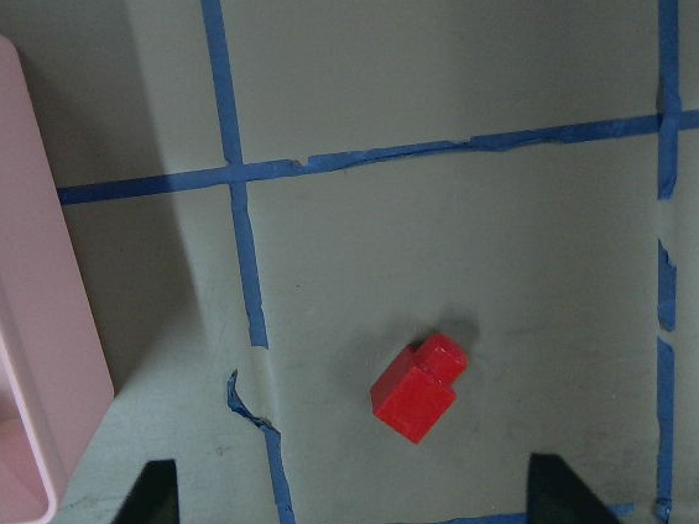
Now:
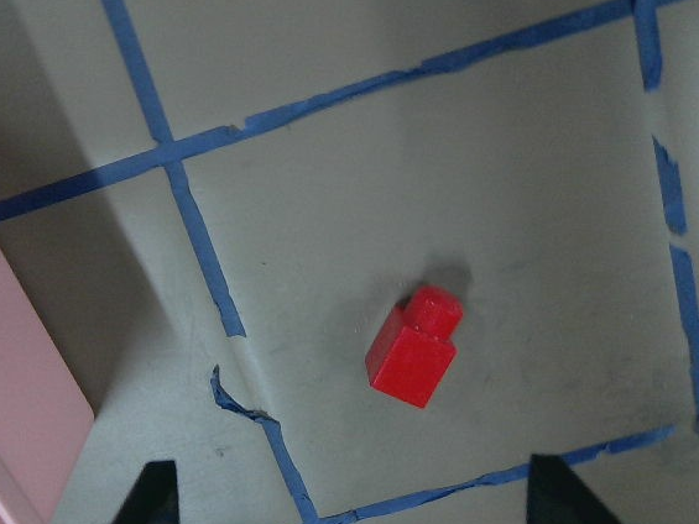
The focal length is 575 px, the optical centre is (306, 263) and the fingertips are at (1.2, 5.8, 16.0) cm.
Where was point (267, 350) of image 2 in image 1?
[285, 365]
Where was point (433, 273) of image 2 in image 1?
[446, 324]
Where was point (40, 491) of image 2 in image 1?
[68, 450]
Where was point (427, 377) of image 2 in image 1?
[425, 416]
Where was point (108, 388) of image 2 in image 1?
[133, 372]
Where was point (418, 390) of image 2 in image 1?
[415, 426]
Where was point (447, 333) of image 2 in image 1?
[450, 379]
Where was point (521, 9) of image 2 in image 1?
[564, 109]
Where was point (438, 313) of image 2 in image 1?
[446, 359]
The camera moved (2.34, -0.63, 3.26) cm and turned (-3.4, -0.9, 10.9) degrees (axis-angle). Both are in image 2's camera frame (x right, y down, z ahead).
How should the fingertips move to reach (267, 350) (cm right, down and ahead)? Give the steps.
In image 1: (285, 365)
Lens distortion: small
With the camera's turn undone = (285, 365) rotated by (3.4, 0.9, -10.9) degrees = (310, 332)
Disparity in x = 310 - 267 = 43 px
Pixels from centre = 310 - 306 = 4 px
Depth = (focal length * move right - pixels from centre * move ahead) / disparity = (575 * 2.34 - 4 * 3.26) / 43 = (1345.5 - 13.04) / 43 = 1332.46 / 43 = 31.0 cm
Right of the camera = (x - centre x) * depth / focal length = (267 - 306) * 31.0 / 575 = -2.1 cm
Down from the camera = (y - centre y) * depth / focal length = (350 - 263) * 31.0 / 575 = 4.7 cm
From the fingertips = (right, down, depth) - fingertips = (-2.1, 4.7, 31.0) - (1.2, 5.8, 16.0) = (-3.3, -1.1, 15.0) cm
Between the fingers? no
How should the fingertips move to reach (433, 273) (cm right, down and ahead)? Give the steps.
In image 1: (446, 324)
Lens distortion: small
With the camera's turn undone = (446, 324) rotated by (3.4, 0.9, -10.9) degrees = (461, 262)
Disparity in x = 461 - 433 = 28 px
Pixels from centre = 461 - 306 = 155 px
Depth = (focal length * move right - pixels from centre * move ahead) / disparity = (575 * 2.34 - 155 * 3.26) / 28 = (1345.5 - 505.3) / 28 = 840.2 / 28 = 30.0 cm
Right of the camera = (x - centre x) * depth / focal length = (433 - 306) * 30.0 / 575 = 6.6 cm
Down from the camera = (y - centre y) * depth / focal length = (273 - 263) * 30.0 / 575 = 0.5 cm
From the fingertips = (right, down, depth) - fingertips = (6.6, 0.5, 30.0) - (1.2, 5.8, 16.0) = (5.4, -5.3, 14.0) cm
Between the fingers? no
